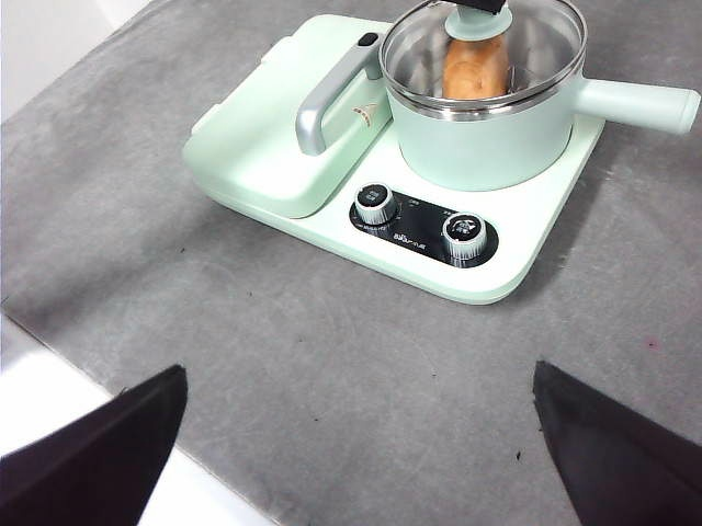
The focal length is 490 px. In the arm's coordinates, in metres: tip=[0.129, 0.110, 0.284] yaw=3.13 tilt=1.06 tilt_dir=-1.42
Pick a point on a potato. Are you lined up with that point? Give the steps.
Potato: pixel (474, 67)
Where the gripper would land if lowered vertically: below the picture
Gap right in the picture ≈ 0.058 m
Gap up in the picture ≈ 0.305 m
Picture right, in the arm's axes = (cos(yaw), sin(yaw)) = (cos(3.13), sin(3.13)) = (-1.000, 0.012)
Picture up, in the arm's axes = (-sin(yaw), cos(yaw)) = (-0.012, -1.000)
Move = gap right × picture right + gap up × picture up = 0.058 × (-1.000, 0.012) + 0.305 × (-0.012, -1.000) = (-0.062, -0.304) m
Target = tip + move = (0.129, 0.110) + (-0.062, -0.304) = (0.067, -0.194) m
Distance to move = √((-0.062)² + (-0.304)²) = 0.310 m
Lined up (within 0.02 m)? 0.310 ≥ 0.02, so no
